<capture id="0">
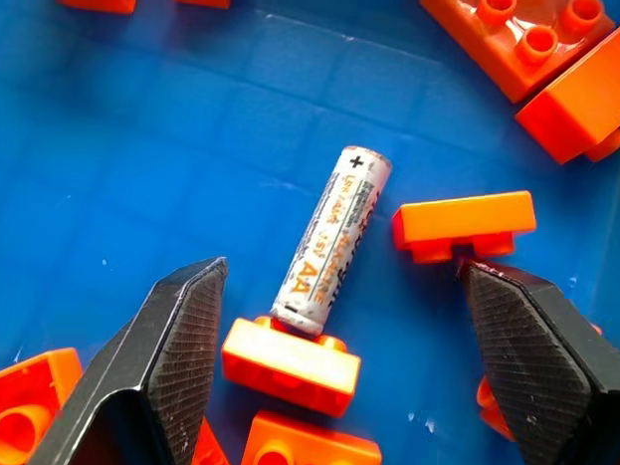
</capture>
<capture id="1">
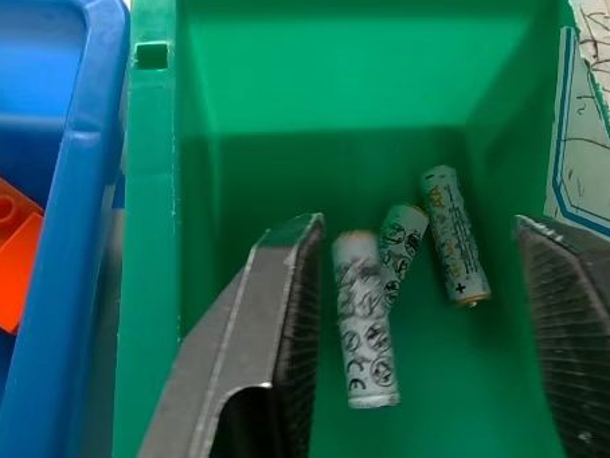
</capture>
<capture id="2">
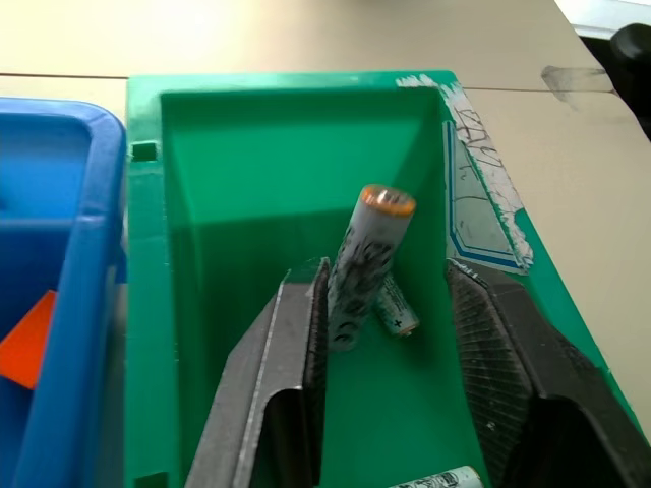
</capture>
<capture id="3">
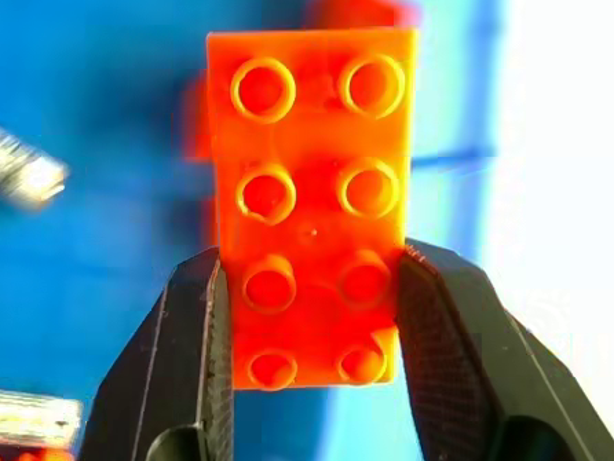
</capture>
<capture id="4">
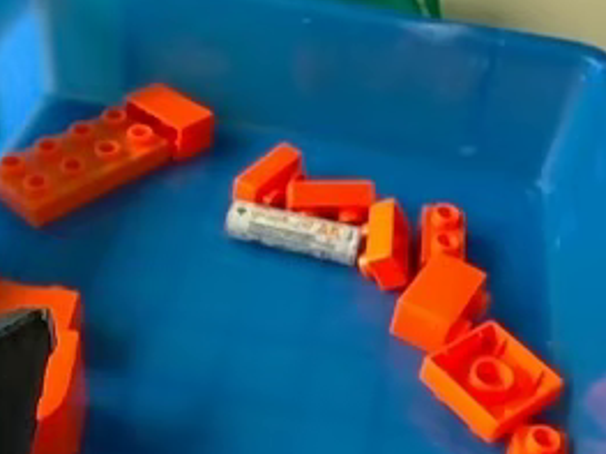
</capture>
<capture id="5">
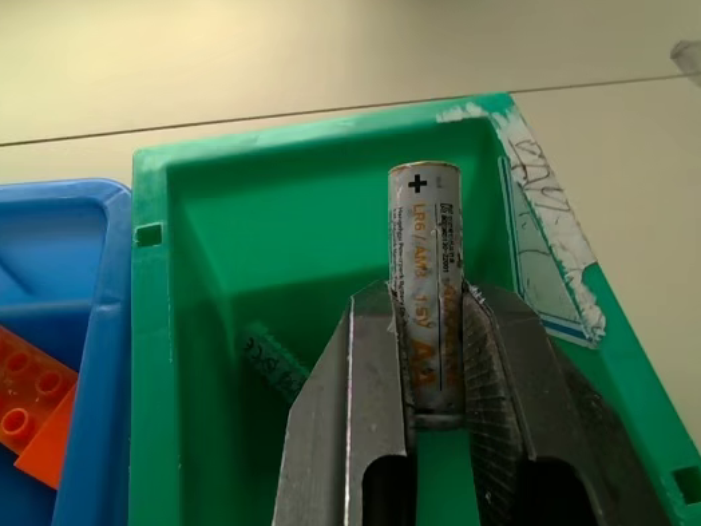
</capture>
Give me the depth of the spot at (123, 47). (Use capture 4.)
Approximately 352mm.
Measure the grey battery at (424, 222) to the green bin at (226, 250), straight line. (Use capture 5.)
Approximately 98mm.
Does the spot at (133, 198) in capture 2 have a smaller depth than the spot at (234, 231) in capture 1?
Yes.
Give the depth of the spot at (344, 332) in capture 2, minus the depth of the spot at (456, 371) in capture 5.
81mm.
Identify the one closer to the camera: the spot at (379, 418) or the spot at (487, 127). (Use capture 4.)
The spot at (379, 418).
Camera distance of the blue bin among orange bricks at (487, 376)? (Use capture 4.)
Approximately 268mm.
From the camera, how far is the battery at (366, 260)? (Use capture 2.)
Approximately 148mm.
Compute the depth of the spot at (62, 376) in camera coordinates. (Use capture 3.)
Approximately 157mm.
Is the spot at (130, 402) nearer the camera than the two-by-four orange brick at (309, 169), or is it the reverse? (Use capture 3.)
The spot at (130, 402).
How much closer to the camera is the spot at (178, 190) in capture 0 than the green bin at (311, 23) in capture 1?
26mm.
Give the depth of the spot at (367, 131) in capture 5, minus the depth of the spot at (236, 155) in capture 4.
-189mm.
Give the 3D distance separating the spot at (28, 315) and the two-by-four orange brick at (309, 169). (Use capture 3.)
Approximately 111mm.
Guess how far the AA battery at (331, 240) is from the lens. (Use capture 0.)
Approximately 102mm.
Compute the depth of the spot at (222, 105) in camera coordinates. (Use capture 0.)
Approximately 130mm.
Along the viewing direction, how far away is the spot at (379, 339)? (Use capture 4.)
Approximately 283mm.
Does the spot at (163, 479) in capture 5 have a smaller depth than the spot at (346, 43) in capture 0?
Yes.
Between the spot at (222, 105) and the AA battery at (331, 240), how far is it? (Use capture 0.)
Approximately 63mm.
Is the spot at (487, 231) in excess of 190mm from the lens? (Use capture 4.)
Yes.
